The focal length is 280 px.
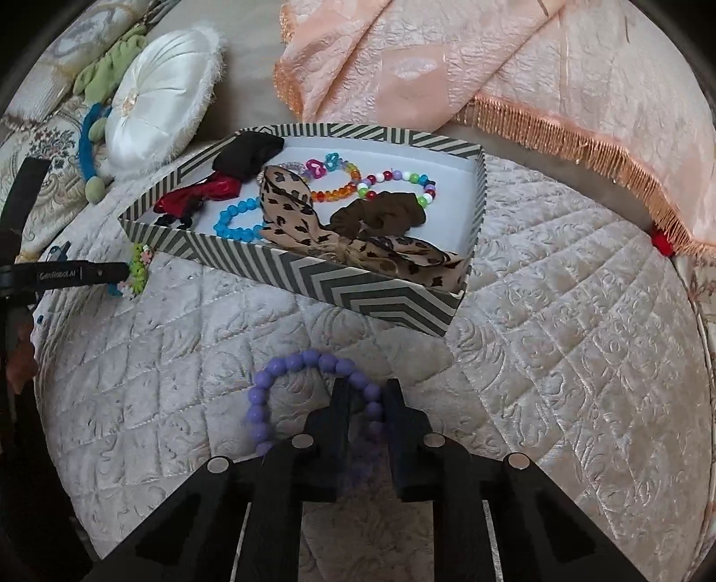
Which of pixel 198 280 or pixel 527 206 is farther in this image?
pixel 527 206

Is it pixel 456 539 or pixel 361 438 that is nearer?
pixel 456 539

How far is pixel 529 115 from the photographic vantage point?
224 millimetres

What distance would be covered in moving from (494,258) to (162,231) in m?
0.253

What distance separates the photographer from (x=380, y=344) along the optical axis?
143mm

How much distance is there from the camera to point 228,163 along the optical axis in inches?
9.24

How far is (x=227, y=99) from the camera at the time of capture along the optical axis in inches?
15.66

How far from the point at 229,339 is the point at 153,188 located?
0.236 meters

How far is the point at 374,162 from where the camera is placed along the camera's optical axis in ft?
0.875

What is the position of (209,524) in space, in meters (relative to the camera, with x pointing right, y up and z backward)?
(-0.035, -0.047, -0.043)

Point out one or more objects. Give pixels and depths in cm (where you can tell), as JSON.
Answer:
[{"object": "striped box", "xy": [340, 287], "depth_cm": 13.9}, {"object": "purple bead bracelet", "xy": [287, 367]}, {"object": "peach fringed blanket", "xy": [492, 67]}, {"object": "white round cushion", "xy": [161, 112]}]

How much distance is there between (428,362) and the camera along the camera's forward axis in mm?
136

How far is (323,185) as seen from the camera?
0.240 meters

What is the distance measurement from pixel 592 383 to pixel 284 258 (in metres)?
0.192

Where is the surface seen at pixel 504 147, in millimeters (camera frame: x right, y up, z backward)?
(198, 234, -288)

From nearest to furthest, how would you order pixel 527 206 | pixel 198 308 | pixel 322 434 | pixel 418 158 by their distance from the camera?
pixel 322 434
pixel 198 308
pixel 527 206
pixel 418 158

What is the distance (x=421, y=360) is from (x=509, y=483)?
0.084 meters

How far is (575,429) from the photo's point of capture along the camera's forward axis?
0.105 meters
